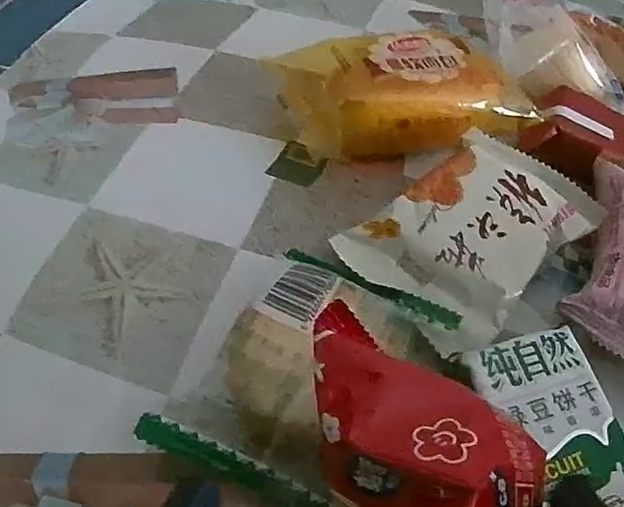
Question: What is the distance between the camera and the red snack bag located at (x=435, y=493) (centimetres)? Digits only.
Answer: 9.3

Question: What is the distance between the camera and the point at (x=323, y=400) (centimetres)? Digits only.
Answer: 11.0

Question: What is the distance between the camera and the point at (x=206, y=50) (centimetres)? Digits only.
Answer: 28.3

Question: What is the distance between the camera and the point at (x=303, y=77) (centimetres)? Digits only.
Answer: 22.0

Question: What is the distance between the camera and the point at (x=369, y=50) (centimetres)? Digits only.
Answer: 21.8

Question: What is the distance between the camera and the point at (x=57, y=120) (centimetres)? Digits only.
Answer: 24.0

